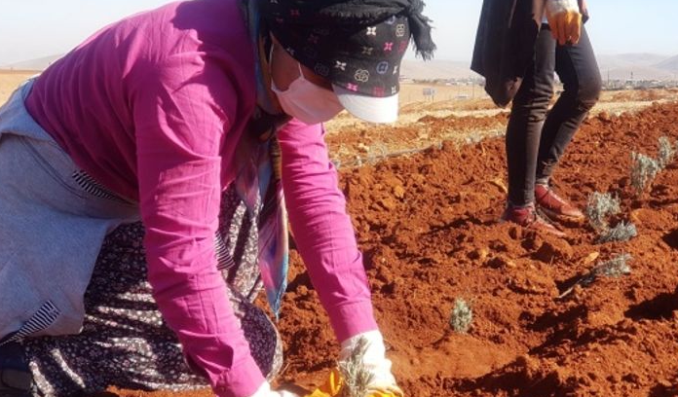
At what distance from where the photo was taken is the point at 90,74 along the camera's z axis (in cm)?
220

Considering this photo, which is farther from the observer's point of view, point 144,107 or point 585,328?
point 585,328

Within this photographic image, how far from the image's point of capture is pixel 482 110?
16.1 meters

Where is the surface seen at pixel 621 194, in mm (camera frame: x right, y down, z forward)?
(1511, -23, 4702)

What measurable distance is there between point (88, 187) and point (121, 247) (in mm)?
211

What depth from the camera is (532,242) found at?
3866 millimetres

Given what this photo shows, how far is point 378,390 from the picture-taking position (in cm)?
234

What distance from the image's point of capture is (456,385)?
2.59m

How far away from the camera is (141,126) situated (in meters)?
1.97

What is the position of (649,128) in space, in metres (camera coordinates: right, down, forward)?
(2.77, -0.62, 7.86)

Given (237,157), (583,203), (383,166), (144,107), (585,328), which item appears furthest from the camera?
(383,166)

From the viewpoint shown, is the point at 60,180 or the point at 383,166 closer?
the point at 60,180

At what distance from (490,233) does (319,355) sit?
1344 millimetres

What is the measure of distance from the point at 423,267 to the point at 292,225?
125cm

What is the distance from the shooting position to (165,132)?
6.34 feet

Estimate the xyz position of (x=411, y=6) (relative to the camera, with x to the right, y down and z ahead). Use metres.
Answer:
(0.16, -0.43, 1.96)

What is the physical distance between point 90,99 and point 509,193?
232 centimetres

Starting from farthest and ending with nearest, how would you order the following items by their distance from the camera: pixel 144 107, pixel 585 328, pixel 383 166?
pixel 383 166 > pixel 585 328 > pixel 144 107

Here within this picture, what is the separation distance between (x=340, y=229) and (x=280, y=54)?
27.9 inches

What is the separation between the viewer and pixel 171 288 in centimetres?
203

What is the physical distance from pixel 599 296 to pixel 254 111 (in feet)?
5.05

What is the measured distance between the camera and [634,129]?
7767 millimetres

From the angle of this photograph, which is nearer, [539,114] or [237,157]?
[237,157]
